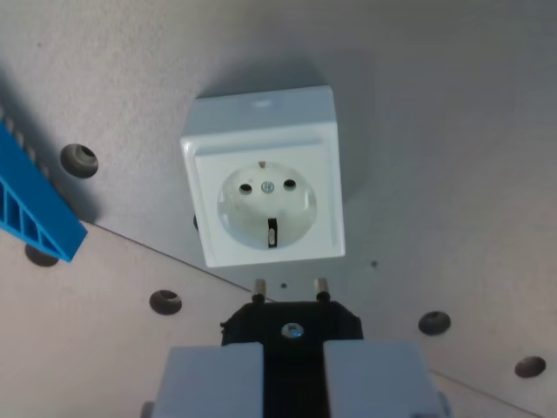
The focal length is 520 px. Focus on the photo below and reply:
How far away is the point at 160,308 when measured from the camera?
0.302 meters

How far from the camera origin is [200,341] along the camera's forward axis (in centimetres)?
31.2

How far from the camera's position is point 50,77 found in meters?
0.240

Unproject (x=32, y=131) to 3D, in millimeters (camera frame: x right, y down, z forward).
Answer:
(-112, -40, 253)

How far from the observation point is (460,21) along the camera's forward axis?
0.221 meters

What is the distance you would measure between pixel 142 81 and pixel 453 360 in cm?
23.1

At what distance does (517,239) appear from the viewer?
27.3 cm

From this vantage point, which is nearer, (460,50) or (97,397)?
(460,50)

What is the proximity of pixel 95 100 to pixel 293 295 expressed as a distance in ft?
0.464

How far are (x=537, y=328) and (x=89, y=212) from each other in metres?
0.253

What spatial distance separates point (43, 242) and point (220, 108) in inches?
4.00

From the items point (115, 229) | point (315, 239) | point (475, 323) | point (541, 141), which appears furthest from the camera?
point (475, 323)

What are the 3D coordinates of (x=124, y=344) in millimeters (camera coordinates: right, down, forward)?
(-87, 74, 315)

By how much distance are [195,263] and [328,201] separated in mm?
104

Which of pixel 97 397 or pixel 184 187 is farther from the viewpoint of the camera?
pixel 97 397

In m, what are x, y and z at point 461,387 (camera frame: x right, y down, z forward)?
(0.115, 0.104, 0.327)

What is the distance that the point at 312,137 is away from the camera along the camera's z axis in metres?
0.198

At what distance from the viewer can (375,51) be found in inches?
8.97

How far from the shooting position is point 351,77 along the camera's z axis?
0.766 ft

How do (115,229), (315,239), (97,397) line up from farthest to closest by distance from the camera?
(97,397) > (115,229) > (315,239)

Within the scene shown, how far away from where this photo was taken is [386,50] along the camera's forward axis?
0.227 meters

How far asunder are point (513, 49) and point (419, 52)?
3.9 centimetres

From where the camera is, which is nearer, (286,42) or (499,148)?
(286,42)
